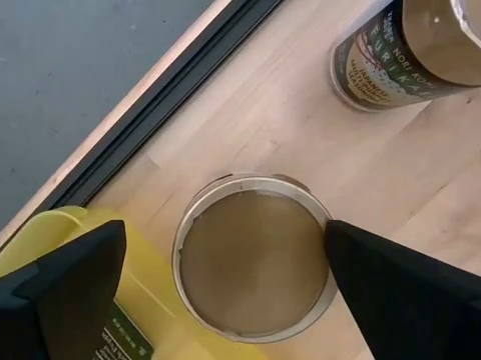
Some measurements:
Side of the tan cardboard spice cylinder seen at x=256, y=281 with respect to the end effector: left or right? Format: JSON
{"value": "right"}

